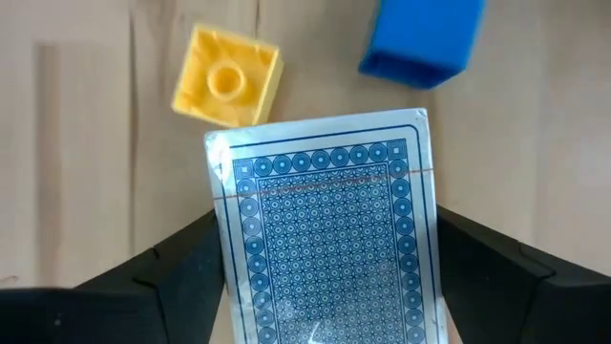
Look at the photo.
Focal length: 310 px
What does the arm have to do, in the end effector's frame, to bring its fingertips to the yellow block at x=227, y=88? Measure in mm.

left: 38, then up: 44, then forward: 20

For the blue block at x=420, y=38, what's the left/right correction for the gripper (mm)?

right: 26

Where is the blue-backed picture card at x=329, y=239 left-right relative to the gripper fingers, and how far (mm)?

left: 3

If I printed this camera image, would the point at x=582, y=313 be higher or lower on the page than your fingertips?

lower

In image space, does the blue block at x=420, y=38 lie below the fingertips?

no

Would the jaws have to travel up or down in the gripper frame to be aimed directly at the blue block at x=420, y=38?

up

